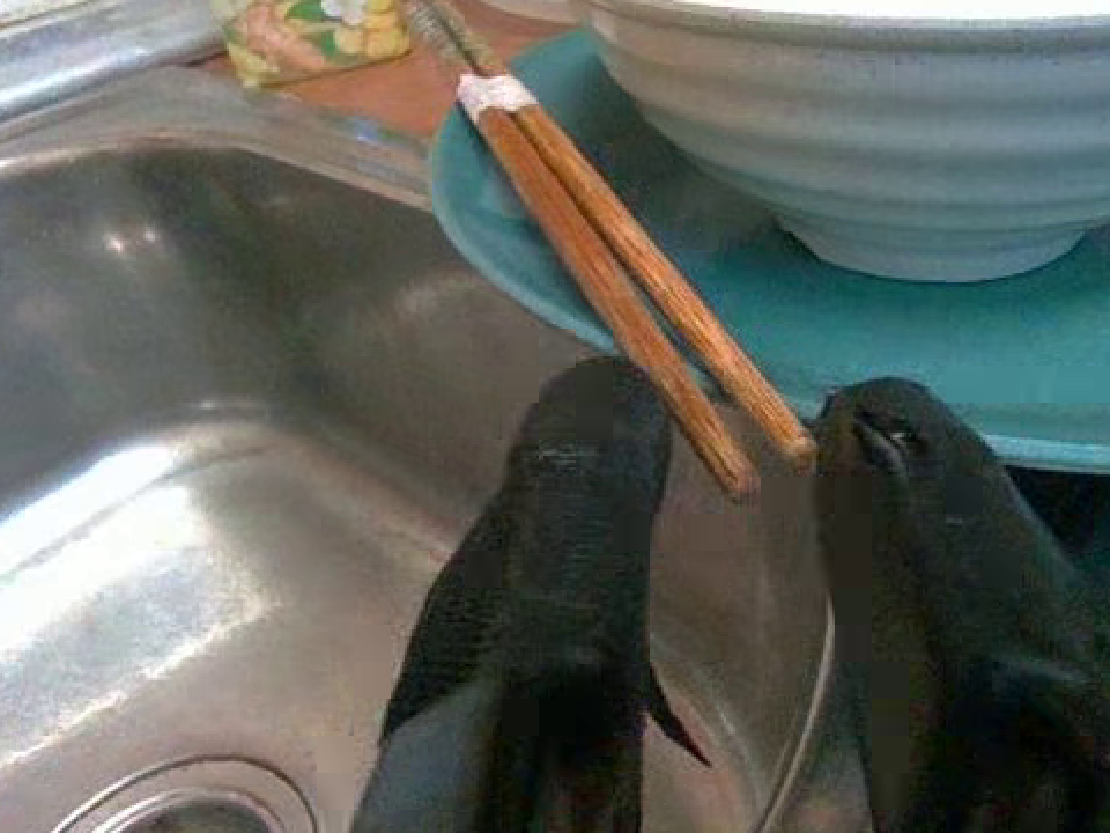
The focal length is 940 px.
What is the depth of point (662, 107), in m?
0.165
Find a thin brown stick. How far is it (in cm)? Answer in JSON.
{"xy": [653, 269], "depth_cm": 13.7}
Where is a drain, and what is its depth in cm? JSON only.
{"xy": [225, 820], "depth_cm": 30.2}
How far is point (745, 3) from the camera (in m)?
0.131
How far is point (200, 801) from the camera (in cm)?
30.8
